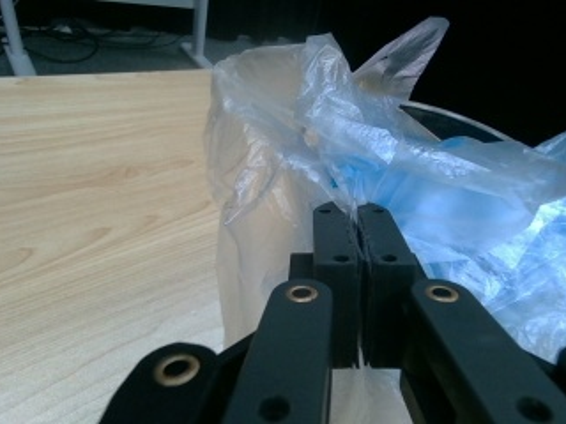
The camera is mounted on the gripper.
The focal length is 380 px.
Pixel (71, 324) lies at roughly 9.5 in from the camera.
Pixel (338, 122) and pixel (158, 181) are 9.4 in apart.
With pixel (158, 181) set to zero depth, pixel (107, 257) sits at -2.6 in.
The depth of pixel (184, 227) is 12.5 in.
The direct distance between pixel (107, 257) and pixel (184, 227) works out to 2.4 in.
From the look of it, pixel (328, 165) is 5.5 in from the camera.
